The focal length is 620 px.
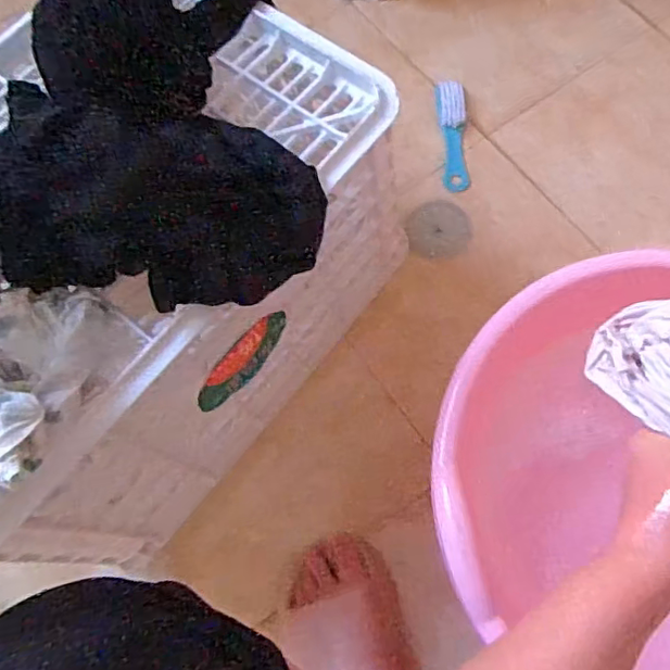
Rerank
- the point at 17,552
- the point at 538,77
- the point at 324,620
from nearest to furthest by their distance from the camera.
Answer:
the point at 17,552, the point at 324,620, the point at 538,77

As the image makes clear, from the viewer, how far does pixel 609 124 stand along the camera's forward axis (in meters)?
0.74

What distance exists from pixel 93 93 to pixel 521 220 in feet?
1.58

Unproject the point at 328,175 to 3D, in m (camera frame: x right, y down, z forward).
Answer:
(-0.004, -0.123, 0.465)

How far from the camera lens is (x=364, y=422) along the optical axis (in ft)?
2.18

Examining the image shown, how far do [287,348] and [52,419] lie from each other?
0.26 m

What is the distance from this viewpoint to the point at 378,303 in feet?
2.27

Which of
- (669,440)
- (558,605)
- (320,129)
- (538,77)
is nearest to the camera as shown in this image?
(558,605)

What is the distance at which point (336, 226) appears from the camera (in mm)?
558

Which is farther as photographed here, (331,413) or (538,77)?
(538,77)

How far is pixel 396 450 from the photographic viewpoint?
2.147ft

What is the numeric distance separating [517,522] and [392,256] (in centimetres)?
30.9

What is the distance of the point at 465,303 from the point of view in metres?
0.70

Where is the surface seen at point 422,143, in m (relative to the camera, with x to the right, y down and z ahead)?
(0.113, -0.243, 0.761)

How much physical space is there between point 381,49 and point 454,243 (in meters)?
0.29

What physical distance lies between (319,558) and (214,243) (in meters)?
0.30

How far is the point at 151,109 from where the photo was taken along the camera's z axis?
1.546ft

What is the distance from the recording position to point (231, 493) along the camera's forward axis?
0.64m

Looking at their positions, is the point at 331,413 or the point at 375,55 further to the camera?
the point at 375,55

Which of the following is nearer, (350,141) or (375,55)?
(350,141)

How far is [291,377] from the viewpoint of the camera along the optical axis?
66.2cm

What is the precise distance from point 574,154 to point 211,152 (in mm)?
483

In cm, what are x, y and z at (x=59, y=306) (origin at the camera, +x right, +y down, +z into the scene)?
(-18.0, -2.0, 42.3)
